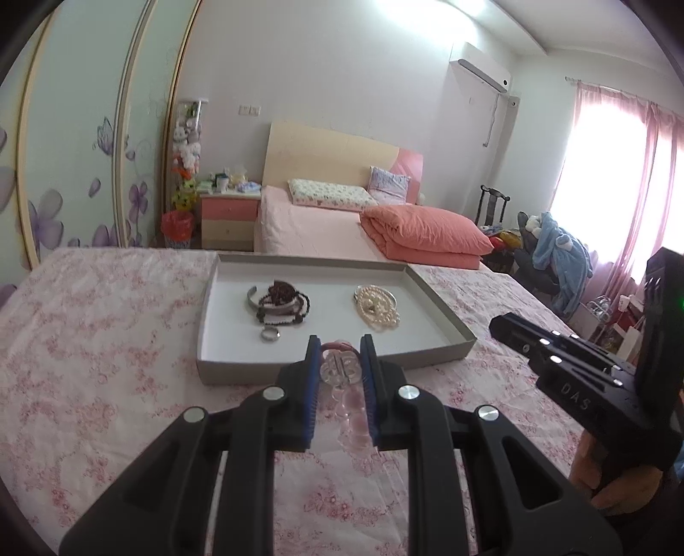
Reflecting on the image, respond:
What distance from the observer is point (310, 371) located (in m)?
0.093

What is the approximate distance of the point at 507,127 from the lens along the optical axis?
2347mm

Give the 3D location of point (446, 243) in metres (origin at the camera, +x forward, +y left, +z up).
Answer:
(1.323, -0.567, 0.189)

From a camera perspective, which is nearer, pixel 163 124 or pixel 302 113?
pixel 163 124

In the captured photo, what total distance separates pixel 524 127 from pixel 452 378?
3308 mm

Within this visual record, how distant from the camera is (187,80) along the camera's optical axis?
1.371m

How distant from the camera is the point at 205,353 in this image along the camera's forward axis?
23.6cm

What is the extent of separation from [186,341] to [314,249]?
1034 millimetres

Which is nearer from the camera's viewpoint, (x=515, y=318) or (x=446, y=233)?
(x=515, y=318)

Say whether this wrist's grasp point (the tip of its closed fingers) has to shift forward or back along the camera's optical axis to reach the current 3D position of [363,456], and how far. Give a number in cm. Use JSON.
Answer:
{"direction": "forward", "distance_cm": 5.5}

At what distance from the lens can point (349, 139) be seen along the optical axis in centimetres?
204.6

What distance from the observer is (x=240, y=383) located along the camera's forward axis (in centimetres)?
21.8

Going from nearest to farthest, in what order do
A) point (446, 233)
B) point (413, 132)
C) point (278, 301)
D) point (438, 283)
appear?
point (278, 301) → point (438, 283) → point (446, 233) → point (413, 132)

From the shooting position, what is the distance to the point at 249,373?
21.2 cm

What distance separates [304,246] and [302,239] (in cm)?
7.4

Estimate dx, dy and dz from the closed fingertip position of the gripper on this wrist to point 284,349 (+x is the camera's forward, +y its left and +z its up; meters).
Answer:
(0.146, 0.062, -0.042)

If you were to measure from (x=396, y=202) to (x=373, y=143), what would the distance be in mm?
580

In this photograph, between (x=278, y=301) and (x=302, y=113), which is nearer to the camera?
(x=278, y=301)

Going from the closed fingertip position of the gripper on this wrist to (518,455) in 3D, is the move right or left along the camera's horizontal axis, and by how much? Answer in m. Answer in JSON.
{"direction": "right", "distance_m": 0.050}

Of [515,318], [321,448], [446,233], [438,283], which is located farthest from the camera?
[446,233]

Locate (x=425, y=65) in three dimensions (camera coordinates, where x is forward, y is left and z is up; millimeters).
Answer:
(1831, -819, 2081)

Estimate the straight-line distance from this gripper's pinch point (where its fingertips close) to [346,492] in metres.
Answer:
0.132

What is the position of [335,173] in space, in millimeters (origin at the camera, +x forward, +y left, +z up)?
(2153, 50, 917)

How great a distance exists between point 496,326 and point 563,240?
6.686 ft

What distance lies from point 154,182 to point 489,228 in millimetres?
3006

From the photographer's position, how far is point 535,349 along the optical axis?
0.128 meters

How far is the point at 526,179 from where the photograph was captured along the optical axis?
224.2cm
